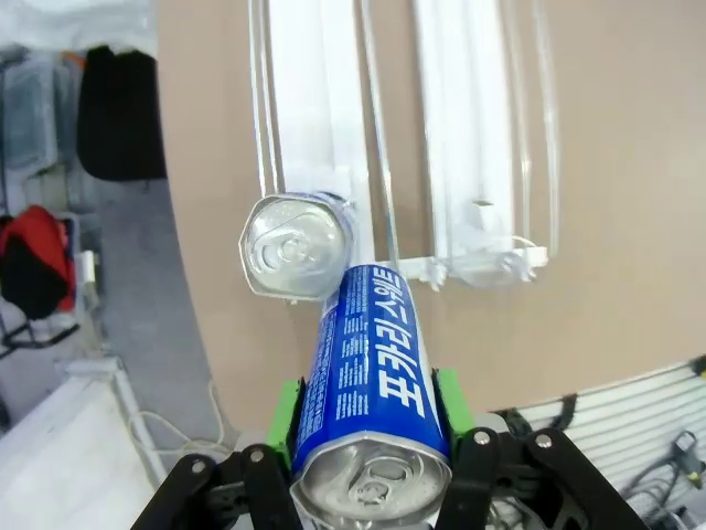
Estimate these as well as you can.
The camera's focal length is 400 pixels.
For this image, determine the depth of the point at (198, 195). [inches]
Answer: It's 12.3 inches away.
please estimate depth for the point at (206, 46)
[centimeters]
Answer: I'd say 27.7 centimeters.
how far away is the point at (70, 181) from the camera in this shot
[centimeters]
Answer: The point at (70, 181) sits about 117.9 centimeters away.
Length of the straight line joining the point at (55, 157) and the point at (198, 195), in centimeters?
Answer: About 116.3 centimeters, straight-line.
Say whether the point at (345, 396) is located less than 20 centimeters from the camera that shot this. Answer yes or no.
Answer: yes
